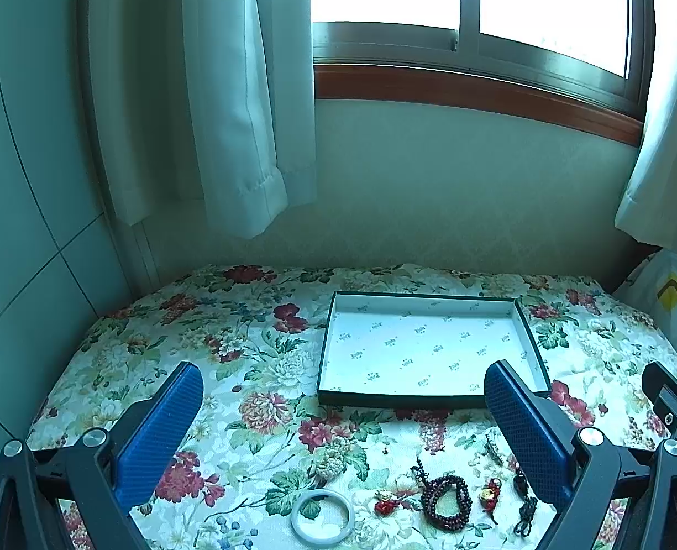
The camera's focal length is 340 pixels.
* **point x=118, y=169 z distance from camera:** 53 centimeters
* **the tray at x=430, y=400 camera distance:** 41 centimeters
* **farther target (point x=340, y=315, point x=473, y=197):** point x=473, y=197
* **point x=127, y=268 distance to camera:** 78 centimeters
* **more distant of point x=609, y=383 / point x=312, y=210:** point x=312, y=210
